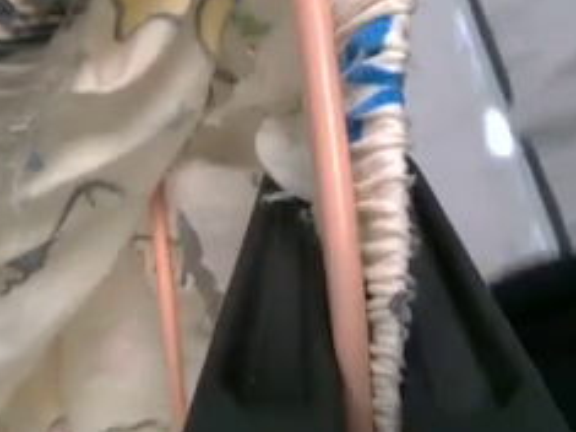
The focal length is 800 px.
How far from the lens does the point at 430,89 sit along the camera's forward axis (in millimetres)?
1622

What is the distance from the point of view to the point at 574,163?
157.9 cm

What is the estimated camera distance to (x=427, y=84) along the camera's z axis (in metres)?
1.622

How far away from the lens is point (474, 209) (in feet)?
5.034

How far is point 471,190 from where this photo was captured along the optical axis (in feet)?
5.108
